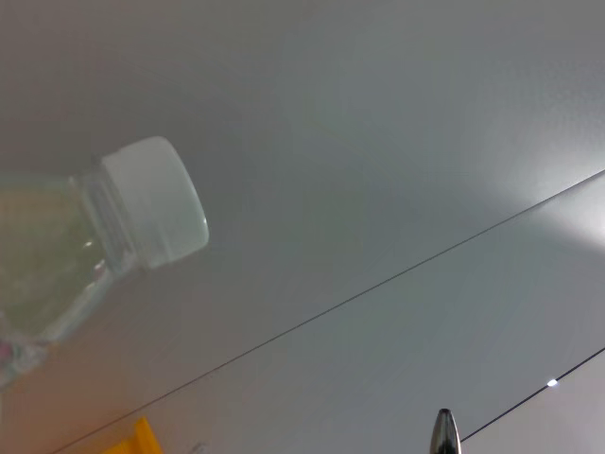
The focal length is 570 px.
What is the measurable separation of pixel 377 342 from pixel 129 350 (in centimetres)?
30.3

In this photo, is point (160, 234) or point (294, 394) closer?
point (160, 234)

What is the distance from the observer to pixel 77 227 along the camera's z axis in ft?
0.454

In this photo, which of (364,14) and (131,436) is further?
(131,436)

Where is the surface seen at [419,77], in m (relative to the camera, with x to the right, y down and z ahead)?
(0.110, -0.137, 0.518)

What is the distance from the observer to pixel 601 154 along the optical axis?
0.725m

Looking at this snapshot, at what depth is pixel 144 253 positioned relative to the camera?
5.60 inches

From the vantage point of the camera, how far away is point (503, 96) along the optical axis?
0.586m

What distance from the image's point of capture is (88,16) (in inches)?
14.26

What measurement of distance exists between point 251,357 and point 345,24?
0.333 meters

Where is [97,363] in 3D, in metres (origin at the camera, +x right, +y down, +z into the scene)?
(-0.171, 0.116, 0.500)

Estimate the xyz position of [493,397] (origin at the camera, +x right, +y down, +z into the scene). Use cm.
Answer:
(30.8, 26.3, 90.6)

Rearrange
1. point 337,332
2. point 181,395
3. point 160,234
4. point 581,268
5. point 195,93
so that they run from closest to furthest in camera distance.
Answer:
point 160,234
point 195,93
point 181,395
point 337,332
point 581,268

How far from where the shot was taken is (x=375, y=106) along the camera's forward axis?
51.0cm

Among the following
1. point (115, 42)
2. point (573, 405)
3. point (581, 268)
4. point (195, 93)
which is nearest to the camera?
point (115, 42)

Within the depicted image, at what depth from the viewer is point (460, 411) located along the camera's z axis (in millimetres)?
876

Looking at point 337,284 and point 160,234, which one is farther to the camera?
point 337,284

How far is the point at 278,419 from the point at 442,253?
0.269 metres

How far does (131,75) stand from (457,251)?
432 mm

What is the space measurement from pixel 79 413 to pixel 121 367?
0.056 meters

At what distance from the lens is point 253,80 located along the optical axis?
1.438 ft

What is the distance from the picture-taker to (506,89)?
1.915ft

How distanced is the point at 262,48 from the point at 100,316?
0.251 m
